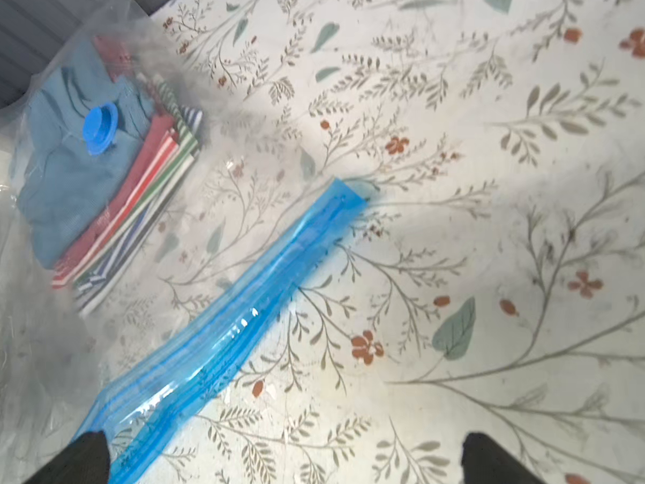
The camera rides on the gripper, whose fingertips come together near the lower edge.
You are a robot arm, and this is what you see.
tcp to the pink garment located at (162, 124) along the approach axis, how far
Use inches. 11.0 inches
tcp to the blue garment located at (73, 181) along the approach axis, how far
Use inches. 11.3 inches
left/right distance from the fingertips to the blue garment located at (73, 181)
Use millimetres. 219 millimetres left
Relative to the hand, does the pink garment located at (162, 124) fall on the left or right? left
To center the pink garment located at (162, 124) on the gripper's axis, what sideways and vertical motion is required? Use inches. 4.7 inches left, 1.4 inches up
